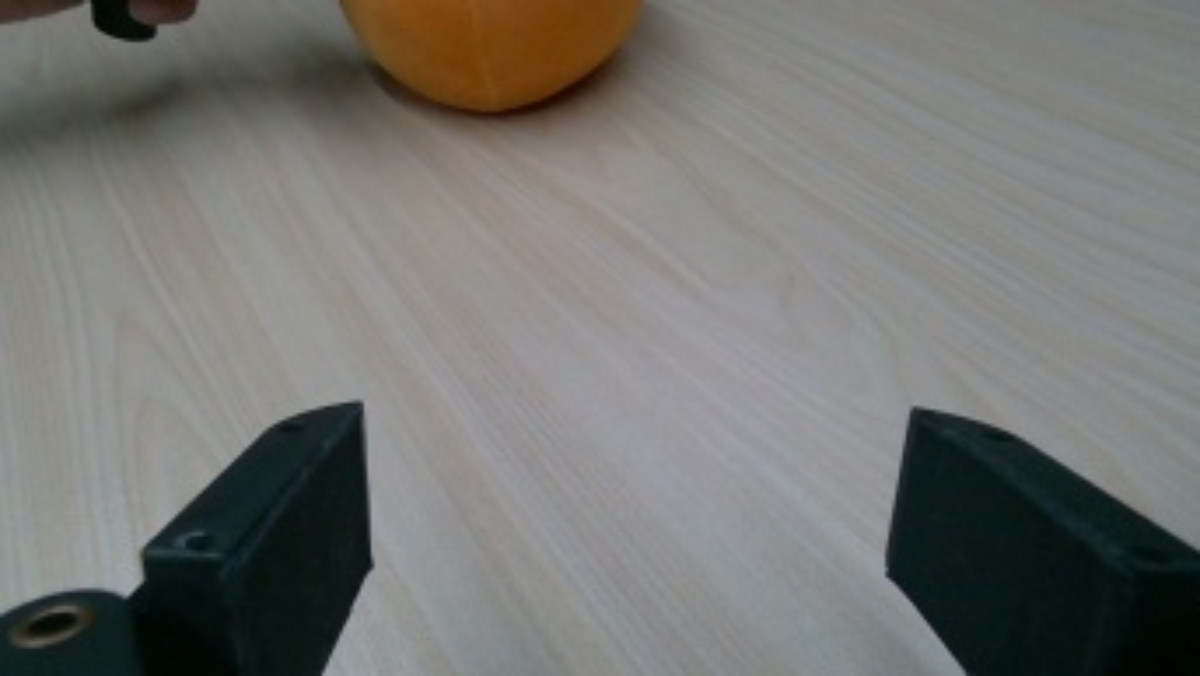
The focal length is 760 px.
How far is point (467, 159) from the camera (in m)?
0.294
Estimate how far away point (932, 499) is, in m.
0.093
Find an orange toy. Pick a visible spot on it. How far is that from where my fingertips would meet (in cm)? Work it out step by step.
Where the fingertips would meet: at (615, 436), depth ≈ 11.2 cm
Orange toy: at (488, 36), depth ≈ 27.1 cm
Forward = object depth − fingertip depth = 27.1 − 11.2 = 15.9 cm
Right of the fingertips ≈ -3.3 cm
Down from the fingertips ≈ -13.4 cm
Straight-line distance = √(forward² + right² + down²) = √(15.9² + (-3.3)² + (-13.4)²) = 21.1 cm
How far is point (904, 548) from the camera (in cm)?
10.1
